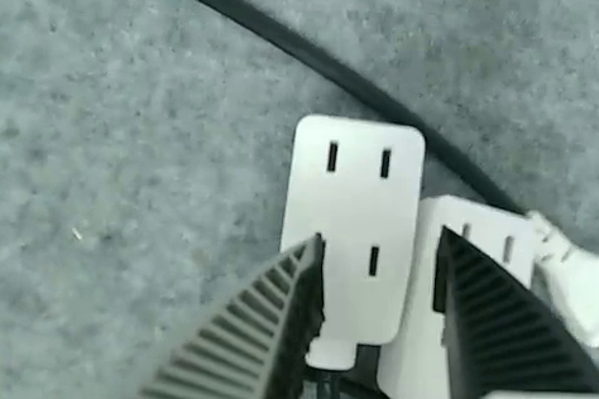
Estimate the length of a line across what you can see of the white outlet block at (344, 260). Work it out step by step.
True size ≈ 5.8 cm
Endpoints: (330, 368), (363, 122)
Size in pixels = sqrt((363 - 330)^2 + (368 - 122)^2) = 248 px
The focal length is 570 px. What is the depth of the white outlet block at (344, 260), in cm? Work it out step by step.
Depth = focal length * true size / size in pixels = 570 * 5.8 / 248 = 13.3 cm
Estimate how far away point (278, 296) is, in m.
0.104
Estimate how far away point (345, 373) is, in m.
0.149
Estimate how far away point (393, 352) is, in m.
0.140
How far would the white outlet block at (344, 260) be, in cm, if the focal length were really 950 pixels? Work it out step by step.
Depth = focal length * true size / size in pixels = 950 * 5.8 / 248 = 22.2 cm
